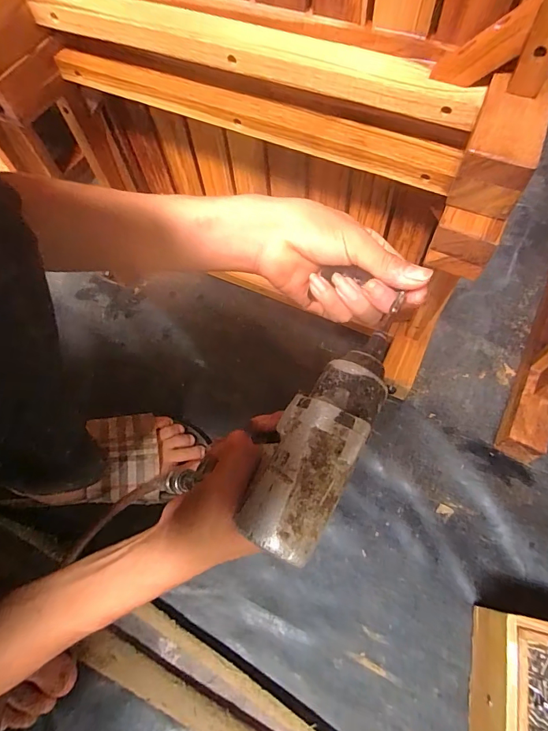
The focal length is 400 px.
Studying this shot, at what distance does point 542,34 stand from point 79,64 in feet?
1.357

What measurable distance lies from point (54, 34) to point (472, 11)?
38.5 cm

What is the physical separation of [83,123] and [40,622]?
50.6 cm

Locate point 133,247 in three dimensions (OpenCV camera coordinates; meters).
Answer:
(-0.108, -0.091, 0.328)

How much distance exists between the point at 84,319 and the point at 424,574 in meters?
0.584

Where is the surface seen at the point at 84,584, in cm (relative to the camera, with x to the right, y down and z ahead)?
(-12.8, 15.0, 28.3)

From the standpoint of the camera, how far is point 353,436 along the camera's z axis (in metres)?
0.223

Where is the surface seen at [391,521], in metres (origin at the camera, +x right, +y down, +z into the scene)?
(0.145, 0.191, 0.477)

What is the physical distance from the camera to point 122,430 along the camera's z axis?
0.490 metres

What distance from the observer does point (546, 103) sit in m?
0.270

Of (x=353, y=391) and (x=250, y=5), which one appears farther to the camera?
(x=250, y=5)

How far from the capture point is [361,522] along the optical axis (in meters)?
0.480

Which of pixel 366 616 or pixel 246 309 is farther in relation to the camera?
pixel 246 309

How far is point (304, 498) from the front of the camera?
0.215 meters

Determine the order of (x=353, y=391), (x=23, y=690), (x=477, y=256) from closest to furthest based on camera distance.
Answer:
(x=353, y=391)
(x=477, y=256)
(x=23, y=690)

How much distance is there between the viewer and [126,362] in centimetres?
59.5

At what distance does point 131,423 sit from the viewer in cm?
50.4

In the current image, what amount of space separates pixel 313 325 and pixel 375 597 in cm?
36.6

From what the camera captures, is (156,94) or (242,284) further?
(242,284)

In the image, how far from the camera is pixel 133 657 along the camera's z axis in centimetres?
43.3

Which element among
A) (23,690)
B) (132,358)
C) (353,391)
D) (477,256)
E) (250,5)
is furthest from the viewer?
(132,358)

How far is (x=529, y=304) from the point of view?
0.597 metres

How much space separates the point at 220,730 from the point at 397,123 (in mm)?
592
